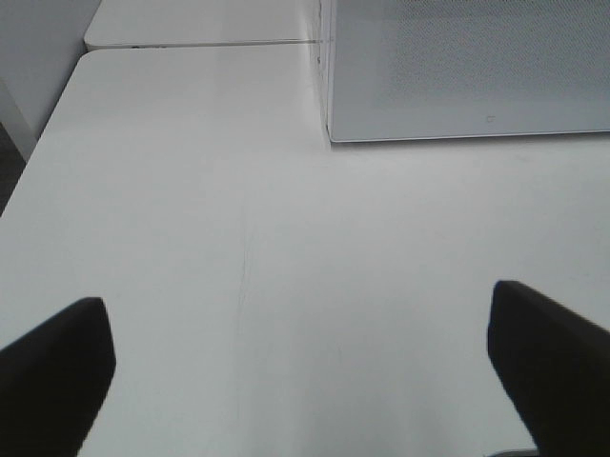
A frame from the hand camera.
Quick one: depth of the surface at [368, 384]? 14.5 inches
What's the depth of the surface at [533, 114] in this frame? 20.7 inches
How far is the surface at [37, 138] from me, looking through this camera? 23.3 inches
Say the depth of the surface at [589, 202]. 19.3 inches
Under 6 inches from the camera, the surface at [390, 437]? no
